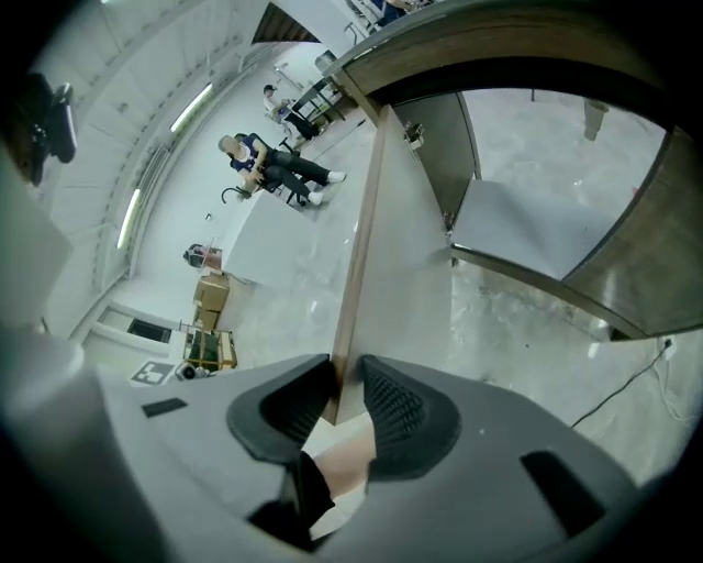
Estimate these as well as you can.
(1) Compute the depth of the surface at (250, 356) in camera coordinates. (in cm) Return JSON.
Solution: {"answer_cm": 161}
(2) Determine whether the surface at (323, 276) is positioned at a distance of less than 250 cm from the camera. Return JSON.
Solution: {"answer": true}
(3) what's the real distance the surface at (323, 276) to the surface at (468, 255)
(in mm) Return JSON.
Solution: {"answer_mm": 970}
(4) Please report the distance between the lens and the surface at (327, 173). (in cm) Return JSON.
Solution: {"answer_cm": 168}
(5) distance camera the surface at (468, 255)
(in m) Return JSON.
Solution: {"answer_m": 0.48}
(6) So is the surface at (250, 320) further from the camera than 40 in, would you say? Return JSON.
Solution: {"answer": true}
